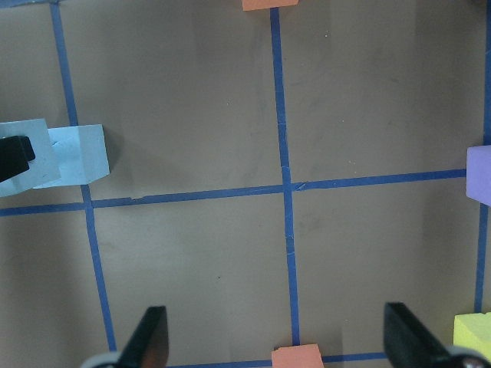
<question>How far are the gripper fingertips from the block seen at column 471, row 327, in centimeters?</question>
<answer>39.5 centimeters</answer>
